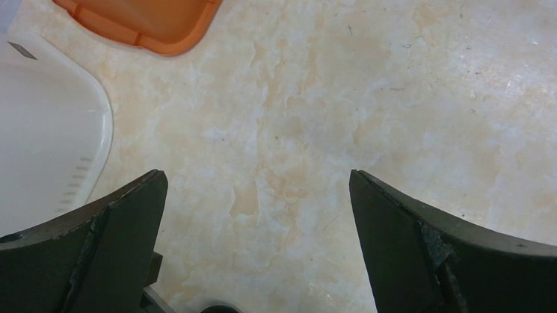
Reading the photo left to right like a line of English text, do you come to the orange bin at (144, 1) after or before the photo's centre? before
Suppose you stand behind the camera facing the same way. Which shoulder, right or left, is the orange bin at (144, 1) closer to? left
